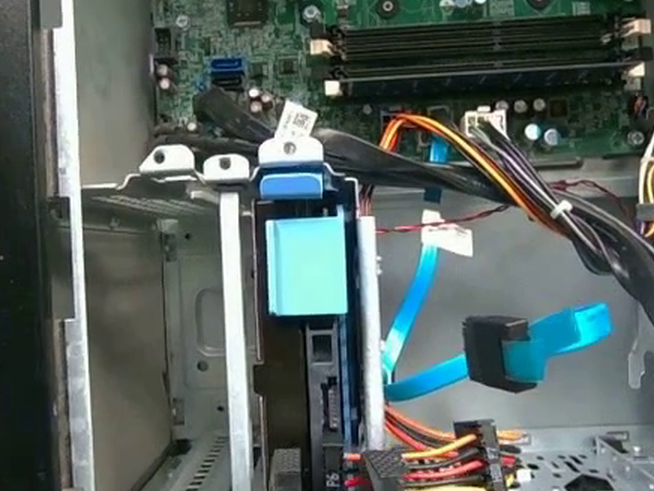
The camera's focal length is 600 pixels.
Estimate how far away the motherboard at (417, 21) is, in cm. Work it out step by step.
Physical span ≈ 23.8 cm
Edges: (155, 21), (647, 21)
Apparent span = 647 - 155 = 492 px
Distance from the camera = focal length × physical span / apparent span = 600 × 23.8 / 492 = 29.0 cm
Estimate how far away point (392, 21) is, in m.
0.299
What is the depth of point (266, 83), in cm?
30.3
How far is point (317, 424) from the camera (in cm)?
16.4
